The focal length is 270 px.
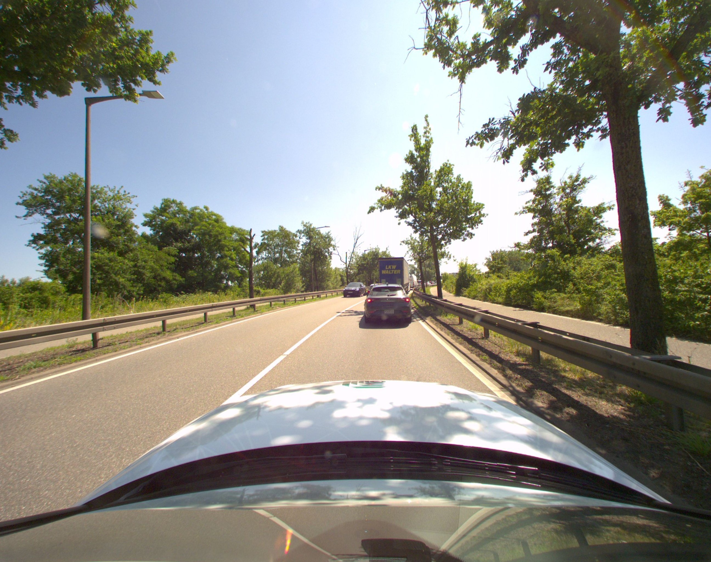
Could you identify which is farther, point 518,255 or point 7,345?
point 518,255

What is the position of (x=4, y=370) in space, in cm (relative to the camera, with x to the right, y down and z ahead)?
(-615, 154, 460)

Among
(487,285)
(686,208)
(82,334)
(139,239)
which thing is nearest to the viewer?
(82,334)

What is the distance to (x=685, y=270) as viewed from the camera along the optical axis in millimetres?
5940

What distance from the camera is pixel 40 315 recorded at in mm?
12381

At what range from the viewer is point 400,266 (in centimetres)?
2669

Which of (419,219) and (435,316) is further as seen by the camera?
(419,219)

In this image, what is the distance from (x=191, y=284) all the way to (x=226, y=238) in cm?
668

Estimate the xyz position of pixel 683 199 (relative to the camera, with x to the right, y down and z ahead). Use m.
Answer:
(8.81, -2.15, 7.26)

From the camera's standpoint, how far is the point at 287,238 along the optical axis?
52.3 meters

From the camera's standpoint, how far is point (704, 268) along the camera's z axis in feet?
18.4

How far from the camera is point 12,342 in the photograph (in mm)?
4587

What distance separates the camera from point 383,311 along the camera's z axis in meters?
9.11

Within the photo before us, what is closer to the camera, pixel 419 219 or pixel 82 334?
pixel 82 334

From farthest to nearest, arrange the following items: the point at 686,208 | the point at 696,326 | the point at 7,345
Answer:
the point at 686,208 > the point at 696,326 > the point at 7,345

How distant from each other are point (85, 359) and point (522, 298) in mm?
14189

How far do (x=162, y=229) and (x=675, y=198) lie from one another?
1474 inches

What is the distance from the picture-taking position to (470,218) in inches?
562

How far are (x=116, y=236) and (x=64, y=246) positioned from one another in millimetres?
3488

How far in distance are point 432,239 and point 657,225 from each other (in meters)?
8.59

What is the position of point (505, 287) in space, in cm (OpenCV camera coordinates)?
(725, 40, 1326)

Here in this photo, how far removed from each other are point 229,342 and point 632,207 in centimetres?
807

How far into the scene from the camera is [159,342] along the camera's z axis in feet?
22.9
